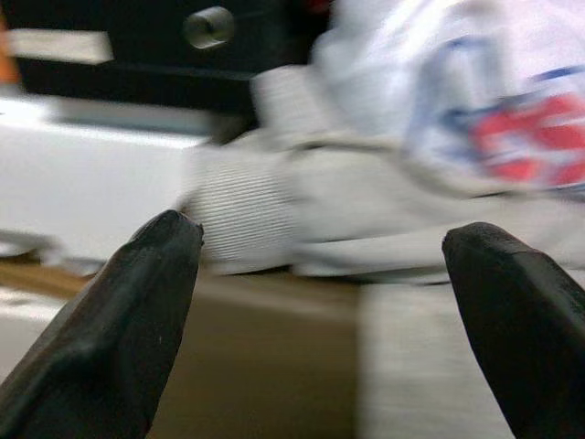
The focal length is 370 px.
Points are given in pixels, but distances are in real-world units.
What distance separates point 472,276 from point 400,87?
184 mm

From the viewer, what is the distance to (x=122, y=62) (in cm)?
26.5

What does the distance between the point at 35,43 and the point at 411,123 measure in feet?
0.894

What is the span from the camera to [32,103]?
30.9 cm

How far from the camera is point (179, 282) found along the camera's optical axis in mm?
81

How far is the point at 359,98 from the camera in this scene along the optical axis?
0.808ft

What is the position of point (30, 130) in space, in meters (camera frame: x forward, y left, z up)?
(0.310, 0.223, 0.072)

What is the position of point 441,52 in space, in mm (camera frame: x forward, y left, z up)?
(230, -92, 102)

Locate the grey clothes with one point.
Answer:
(384, 193)

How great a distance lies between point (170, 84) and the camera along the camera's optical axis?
10.57 inches

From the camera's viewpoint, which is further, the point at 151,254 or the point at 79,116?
the point at 79,116

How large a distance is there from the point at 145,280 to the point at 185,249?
0.019 metres

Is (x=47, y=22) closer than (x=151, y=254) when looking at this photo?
No

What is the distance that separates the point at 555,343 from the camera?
6.0 cm

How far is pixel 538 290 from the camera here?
0.065 metres

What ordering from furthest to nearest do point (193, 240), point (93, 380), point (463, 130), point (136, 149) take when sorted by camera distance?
point (136, 149) → point (463, 130) → point (193, 240) → point (93, 380)

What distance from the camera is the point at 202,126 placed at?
0.923 ft

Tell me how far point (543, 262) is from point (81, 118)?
34.1 centimetres
